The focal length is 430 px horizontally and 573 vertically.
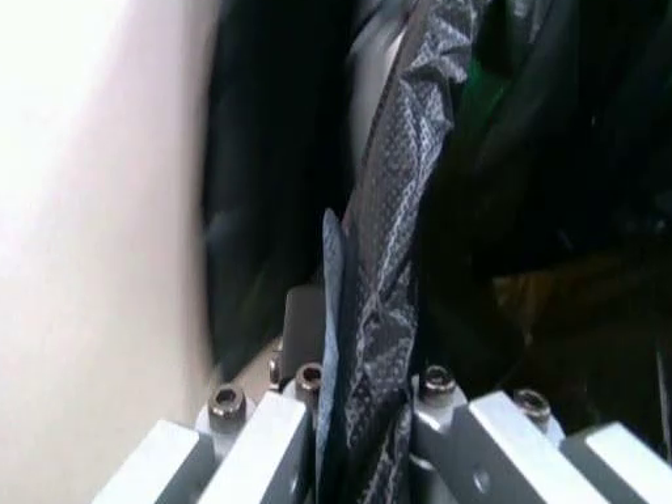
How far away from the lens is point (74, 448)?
36.3 cm

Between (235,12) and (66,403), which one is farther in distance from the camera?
(66,403)

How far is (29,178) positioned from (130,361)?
141mm

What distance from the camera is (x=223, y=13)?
281 mm

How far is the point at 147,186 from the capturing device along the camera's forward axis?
34.9cm

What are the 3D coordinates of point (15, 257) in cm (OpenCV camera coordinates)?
(-24.3, 0.3, 30.9)

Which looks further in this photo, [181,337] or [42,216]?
[181,337]

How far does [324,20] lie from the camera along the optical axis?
0.319 m

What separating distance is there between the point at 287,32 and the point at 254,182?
3.28 inches

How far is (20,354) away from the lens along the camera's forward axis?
32.4cm

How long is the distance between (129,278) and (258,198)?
13.3cm

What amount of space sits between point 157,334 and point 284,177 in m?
0.168

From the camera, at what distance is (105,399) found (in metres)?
0.368

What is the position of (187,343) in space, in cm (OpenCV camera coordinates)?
(-14.2, 6.7, 40.1)

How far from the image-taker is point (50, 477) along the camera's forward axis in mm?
357

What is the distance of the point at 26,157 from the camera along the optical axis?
0.299 meters

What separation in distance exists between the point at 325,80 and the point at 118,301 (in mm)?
223

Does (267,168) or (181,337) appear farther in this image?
(181,337)

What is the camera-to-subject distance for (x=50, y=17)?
0.952ft

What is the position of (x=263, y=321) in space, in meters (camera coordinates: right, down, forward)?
(-0.059, 0.044, 0.350)

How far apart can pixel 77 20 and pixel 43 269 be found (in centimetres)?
14.3
